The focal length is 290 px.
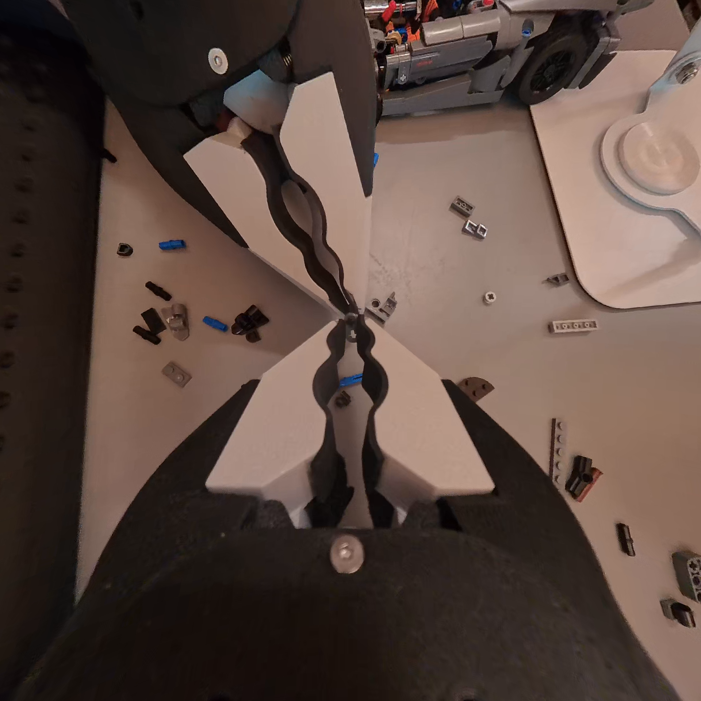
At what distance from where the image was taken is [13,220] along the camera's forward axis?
17.2 cm

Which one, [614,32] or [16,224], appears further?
[614,32]

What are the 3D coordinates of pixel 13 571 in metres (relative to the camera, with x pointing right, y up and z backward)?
(-0.160, -0.105, -0.139)

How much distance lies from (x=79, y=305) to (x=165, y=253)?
58mm

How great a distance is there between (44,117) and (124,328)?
0.477 feet

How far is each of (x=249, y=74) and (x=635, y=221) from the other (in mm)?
276

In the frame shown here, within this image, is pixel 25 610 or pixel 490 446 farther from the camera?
pixel 25 610

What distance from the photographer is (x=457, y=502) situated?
61 millimetres

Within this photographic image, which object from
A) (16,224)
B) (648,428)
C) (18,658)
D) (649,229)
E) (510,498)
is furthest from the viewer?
(649,229)

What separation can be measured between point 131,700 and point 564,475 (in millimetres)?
217

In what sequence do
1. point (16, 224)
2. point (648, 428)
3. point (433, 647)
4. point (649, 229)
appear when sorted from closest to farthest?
point (433, 647) < point (16, 224) < point (648, 428) < point (649, 229)

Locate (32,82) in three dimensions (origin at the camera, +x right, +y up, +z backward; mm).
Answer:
(-207, 175, -192)

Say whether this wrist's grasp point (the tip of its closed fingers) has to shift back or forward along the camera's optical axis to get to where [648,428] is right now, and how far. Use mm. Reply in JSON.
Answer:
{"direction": "forward", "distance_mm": 40}

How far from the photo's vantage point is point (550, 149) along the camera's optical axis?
229 millimetres

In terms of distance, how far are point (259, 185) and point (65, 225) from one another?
0.151 m

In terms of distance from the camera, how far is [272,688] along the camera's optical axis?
0.037 meters

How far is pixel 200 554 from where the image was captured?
0.049 metres

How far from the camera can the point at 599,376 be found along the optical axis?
0.198 meters

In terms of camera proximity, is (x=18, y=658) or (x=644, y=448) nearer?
(x=18, y=658)

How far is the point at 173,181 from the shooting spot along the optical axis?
119mm

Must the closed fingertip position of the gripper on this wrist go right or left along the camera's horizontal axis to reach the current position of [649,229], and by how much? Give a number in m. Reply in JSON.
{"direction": "right", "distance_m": 0.223}

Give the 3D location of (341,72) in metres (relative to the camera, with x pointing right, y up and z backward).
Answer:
(-0.003, 0.091, -0.096)

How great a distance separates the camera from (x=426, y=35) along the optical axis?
0.183 meters

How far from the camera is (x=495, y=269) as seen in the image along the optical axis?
0.210 m

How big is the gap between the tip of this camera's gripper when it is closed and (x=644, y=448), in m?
0.208

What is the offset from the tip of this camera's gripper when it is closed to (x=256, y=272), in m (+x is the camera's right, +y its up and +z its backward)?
(-0.064, 0.038, -0.046)

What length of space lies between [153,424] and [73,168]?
0.172 metres
